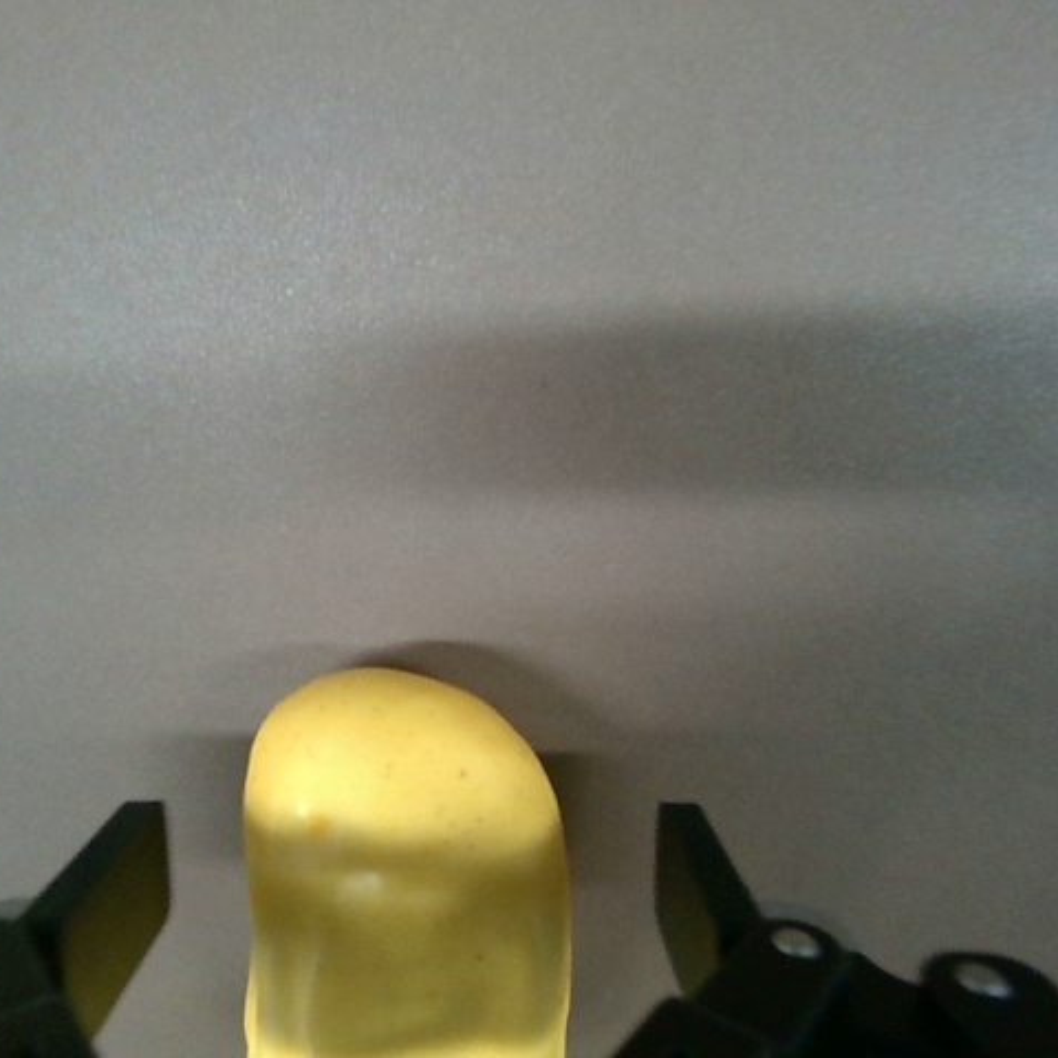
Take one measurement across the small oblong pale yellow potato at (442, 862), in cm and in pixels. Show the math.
Real size ≈ 5.5 cm
Endpoints: (247, 862), (565, 862)
Apparent size = 565 - 247 = 318 px
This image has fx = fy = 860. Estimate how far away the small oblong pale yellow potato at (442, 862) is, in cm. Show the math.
Distance from the camera = focal length · real size / apparent size = 860 · 5.5 / 318 = 14.9 cm
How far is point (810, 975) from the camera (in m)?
0.10
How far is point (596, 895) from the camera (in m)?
0.17
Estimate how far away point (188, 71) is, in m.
0.15
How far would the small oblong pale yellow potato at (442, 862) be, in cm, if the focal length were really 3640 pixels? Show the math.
Distance from the camera = focal length · real size / apparent size = 3640 · 5.5 / 318 = 63.0 cm
